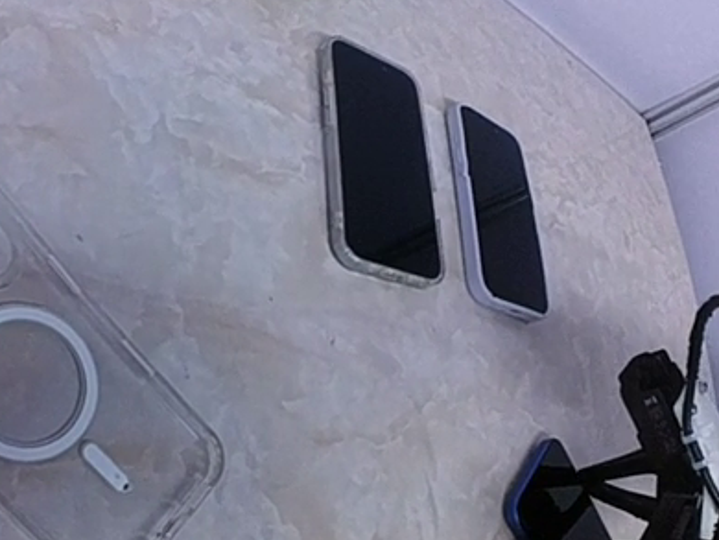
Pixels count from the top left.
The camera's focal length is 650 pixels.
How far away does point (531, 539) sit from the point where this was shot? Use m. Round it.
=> 0.34
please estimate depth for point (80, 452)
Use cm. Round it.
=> 21
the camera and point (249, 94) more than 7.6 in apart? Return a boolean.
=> True
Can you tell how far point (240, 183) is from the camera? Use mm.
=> 302
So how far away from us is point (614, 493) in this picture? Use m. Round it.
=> 0.37
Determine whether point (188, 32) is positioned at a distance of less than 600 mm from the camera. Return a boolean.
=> True
